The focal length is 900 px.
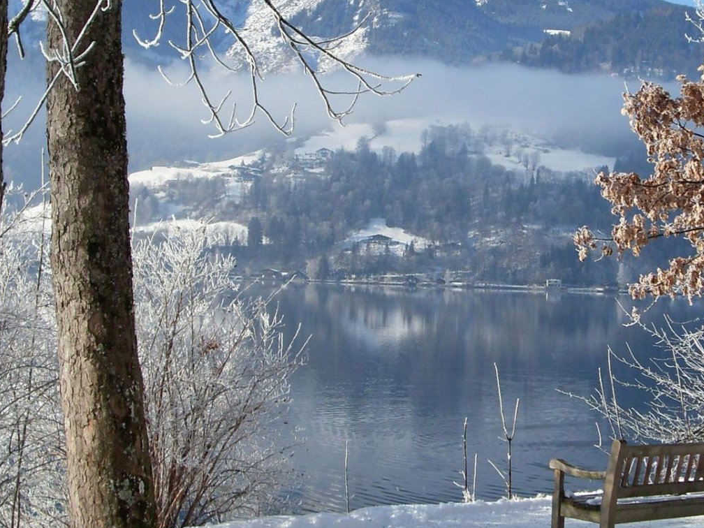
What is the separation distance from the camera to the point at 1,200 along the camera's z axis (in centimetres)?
228

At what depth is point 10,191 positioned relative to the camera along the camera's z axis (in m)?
12.9

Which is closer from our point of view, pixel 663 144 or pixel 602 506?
pixel 602 506

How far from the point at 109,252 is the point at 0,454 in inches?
392

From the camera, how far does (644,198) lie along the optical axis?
25.6 ft

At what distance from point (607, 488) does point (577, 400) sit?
3223cm

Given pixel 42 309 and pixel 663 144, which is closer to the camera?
pixel 663 144

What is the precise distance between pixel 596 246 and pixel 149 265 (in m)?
8.19

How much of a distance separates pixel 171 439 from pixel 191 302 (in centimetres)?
199

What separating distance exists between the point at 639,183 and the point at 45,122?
5.39 meters

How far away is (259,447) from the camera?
1663 centimetres

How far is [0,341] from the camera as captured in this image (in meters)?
10.5

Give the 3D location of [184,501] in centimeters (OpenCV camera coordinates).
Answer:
(-221, 313, 1171)

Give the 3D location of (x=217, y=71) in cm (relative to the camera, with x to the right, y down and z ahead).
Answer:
(-129, -184, 870)

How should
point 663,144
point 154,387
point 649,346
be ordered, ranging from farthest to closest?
1. point 649,346
2. point 154,387
3. point 663,144

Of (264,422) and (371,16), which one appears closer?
(371,16)

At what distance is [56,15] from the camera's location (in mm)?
3411

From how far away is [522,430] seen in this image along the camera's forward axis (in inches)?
1231

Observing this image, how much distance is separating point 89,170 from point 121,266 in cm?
45

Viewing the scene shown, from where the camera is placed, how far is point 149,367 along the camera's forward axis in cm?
1185

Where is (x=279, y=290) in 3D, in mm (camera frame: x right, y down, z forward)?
(-1078, 388, 13298)

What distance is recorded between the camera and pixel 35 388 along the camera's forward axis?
993cm

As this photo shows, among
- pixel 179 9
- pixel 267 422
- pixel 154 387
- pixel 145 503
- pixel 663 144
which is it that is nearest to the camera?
pixel 145 503
